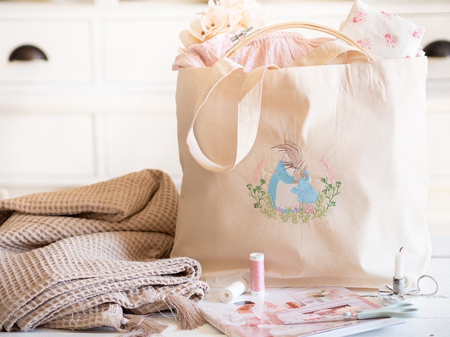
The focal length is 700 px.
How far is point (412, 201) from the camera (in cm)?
100.8
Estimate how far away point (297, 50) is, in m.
1.117
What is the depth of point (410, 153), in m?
1.007
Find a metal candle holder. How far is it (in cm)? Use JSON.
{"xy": [403, 291], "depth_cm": 96.1}
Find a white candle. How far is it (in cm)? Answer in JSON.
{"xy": [399, 265], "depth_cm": 94.9}
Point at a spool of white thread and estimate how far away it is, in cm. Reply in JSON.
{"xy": [233, 290], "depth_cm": 98.0}
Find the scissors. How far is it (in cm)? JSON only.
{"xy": [373, 313], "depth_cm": 89.3}
